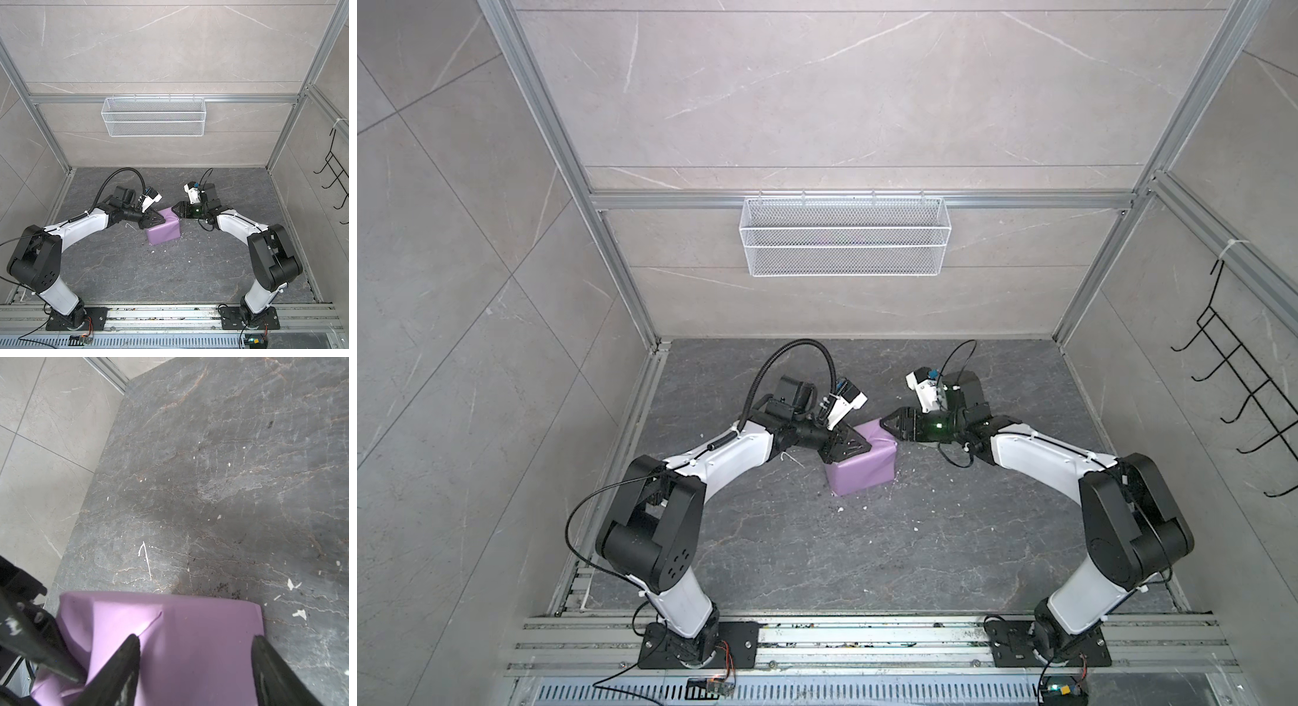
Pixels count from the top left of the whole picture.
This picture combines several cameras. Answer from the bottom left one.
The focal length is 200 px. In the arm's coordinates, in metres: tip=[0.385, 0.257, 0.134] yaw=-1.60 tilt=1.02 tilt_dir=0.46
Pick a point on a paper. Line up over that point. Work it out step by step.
Paper: at (194, 622)
Spot straight below the gripper: (238, 635)
Error right in the picture ≈ -0.009 m
Error up in the picture ≈ 0.009 m
Picture right, in the arm's axes = (cos(yaw), sin(yaw)) = (cos(-1.60), sin(-1.60)) = (-0.029, -1.000)
Picture up, in the arm's axes = (-sin(yaw), cos(yaw)) = (1.000, -0.029)
Move = error right × picture right + error up × picture up = -0.009 × (-0.029, -1.000) + 0.009 × (1.000, -0.029) = (0.009, 0.009) m
Target = tip + move = (0.385, 0.257) + (0.009, 0.009) = (0.394, 0.266) m
Distance to move = √(0.009² + 0.009²) = 0.013 m
Lined up already (within 0.02 m)? 0.013 < 0.02, so yes
